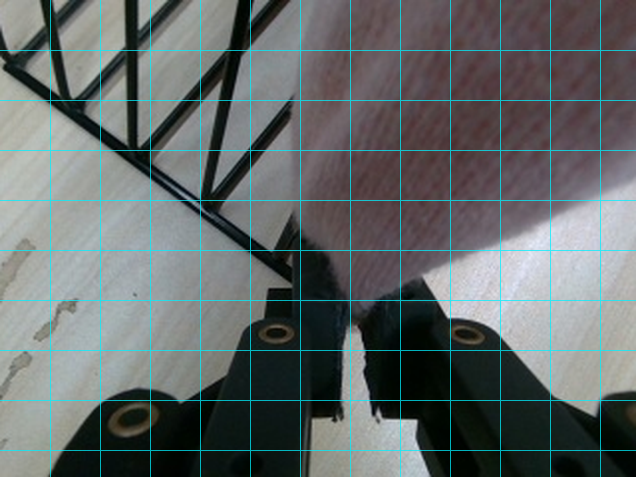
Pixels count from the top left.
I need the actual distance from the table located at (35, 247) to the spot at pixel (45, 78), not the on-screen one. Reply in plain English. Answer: roughly 67 millimeters
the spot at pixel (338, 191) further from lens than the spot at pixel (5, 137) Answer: No
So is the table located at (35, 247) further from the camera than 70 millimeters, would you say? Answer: Yes
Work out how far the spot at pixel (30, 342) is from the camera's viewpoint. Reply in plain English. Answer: Its depth is about 147 millimeters.
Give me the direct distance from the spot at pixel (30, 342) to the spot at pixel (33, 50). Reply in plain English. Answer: ~113 millimeters
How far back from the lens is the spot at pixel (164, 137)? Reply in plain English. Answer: 164 millimeters.
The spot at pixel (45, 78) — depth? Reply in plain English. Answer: Estimated at 165 millimeters.
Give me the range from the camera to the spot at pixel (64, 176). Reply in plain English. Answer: I'd say 159 millimeters.
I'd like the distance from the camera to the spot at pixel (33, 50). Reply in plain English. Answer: Roughly 166 millimeters from the viewpoint.
